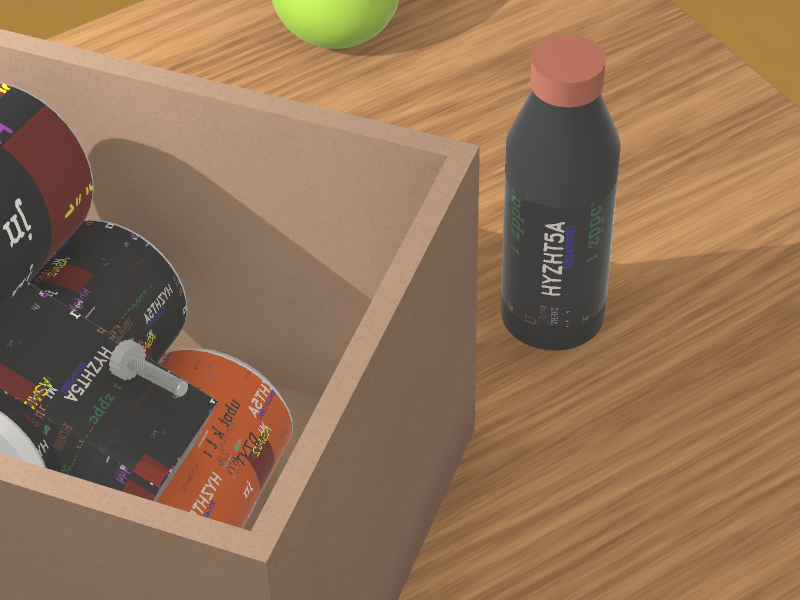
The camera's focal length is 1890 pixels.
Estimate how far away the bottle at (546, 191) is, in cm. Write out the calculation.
Real size ≈ 4.7 cm
Edge pixels: (504, 190), (615, 195)
Apparent size = sqrt((615 - 504)^2 + (195 - 190)^2) = 111 px
Distance from the camera = focal length * real size / apparent size = 1890 * 4.7 / 111 = 80.0 cm
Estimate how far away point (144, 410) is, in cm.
70.2
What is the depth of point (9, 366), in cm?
69.1
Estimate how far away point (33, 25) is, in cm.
216.7
